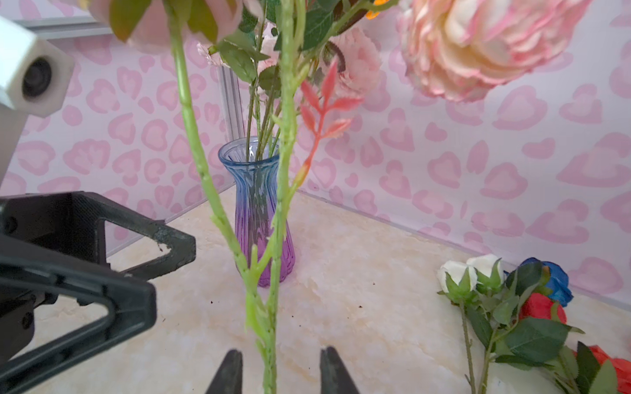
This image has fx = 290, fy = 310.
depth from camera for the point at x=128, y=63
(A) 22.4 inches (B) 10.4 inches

A

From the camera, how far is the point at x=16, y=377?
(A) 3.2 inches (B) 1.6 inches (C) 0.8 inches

A

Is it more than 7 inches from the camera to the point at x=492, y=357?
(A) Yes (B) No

A

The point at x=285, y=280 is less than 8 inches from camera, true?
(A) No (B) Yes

A

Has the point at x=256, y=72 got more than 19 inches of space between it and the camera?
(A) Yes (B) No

B

